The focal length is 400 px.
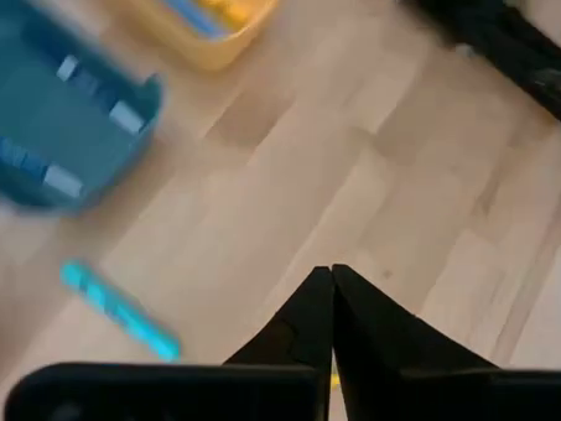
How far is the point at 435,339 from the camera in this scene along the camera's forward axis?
0.213 feet

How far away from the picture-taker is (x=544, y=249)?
1.536 ft

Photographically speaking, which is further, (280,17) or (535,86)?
(535,86)

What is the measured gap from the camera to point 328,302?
84 millimetres

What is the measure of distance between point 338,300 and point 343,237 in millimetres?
324

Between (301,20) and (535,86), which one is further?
(535,86)

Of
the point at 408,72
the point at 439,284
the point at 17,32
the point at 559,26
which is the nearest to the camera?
the point at 17,32

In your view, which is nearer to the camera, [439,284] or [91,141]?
[91,141]

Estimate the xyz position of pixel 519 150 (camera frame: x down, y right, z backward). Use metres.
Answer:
(-0.073, 0.293, -0.489)

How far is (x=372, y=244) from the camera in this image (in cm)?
41.2

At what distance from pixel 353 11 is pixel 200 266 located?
34.0cm

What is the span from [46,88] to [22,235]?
0.133 m

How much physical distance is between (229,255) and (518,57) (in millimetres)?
423

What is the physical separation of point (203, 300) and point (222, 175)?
0.119 m

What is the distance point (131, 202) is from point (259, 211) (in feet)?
0.384

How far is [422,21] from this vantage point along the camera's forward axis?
491mm

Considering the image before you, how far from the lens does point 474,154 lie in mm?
471

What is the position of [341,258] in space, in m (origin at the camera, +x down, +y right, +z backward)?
(0.048, 0.060, -0.400)

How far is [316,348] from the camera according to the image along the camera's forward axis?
6.2 centimetres

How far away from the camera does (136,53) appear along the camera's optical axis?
0.390 metres

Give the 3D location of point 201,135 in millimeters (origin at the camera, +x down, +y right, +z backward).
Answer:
(-73, -77, -390)

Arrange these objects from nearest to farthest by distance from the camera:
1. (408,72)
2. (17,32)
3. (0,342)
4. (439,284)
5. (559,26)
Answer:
(0,342) → (17,32) → (439,284) → (408,72) → (559,26)

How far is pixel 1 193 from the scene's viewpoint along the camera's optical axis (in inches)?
11.03
